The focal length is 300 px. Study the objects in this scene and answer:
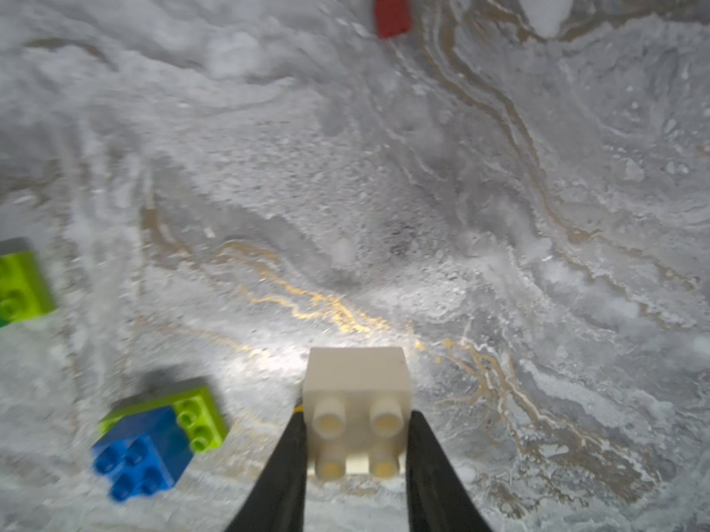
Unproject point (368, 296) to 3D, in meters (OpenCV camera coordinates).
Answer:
(0.007, 0.014, 0.152)

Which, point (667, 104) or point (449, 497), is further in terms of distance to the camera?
point (667, 104)

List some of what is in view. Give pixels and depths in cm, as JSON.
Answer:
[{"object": "white brick", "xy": [356, 396], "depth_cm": 8.3}, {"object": "lime brick", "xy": [203, 420], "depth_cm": 16.6}]

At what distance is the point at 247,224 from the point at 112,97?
7.8cm

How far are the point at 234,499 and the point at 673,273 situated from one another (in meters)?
0.271

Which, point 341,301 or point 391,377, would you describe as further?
point 341,301

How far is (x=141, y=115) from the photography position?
0.136 metres

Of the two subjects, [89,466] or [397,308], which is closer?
[397,308]

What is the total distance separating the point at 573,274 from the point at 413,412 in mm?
111

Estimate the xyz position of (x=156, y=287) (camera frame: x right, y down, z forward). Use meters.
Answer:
(-0.103, 0.011, 0.157)

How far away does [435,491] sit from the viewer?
0.064m

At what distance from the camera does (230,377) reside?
0.169 meters

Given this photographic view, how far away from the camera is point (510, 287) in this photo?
0.484 ft

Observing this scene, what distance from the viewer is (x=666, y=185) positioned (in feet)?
0.435

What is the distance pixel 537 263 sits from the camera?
144mm

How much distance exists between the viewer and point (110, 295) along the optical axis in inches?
6.29

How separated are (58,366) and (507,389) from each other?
251mm

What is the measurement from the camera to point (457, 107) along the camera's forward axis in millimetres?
129
